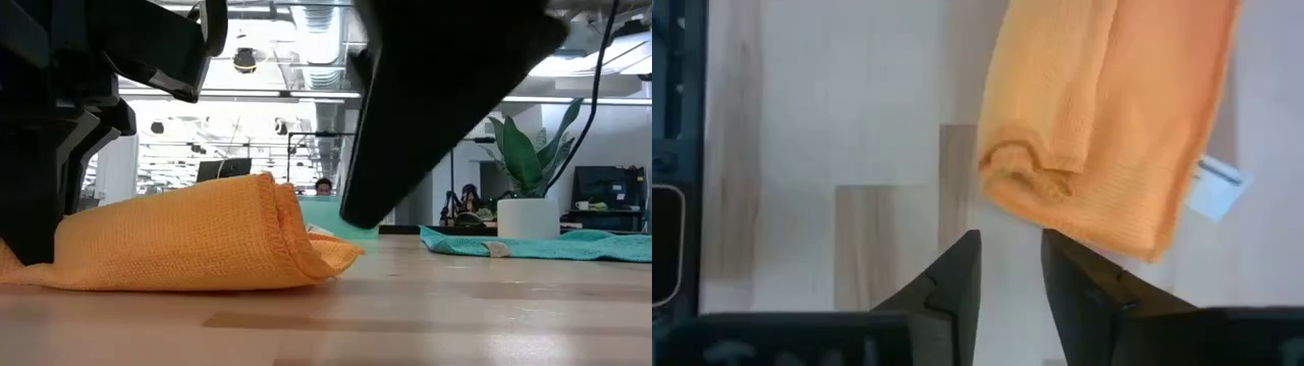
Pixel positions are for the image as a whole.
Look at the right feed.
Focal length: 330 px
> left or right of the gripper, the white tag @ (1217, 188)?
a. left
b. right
b
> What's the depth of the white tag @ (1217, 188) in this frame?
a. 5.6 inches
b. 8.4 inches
a
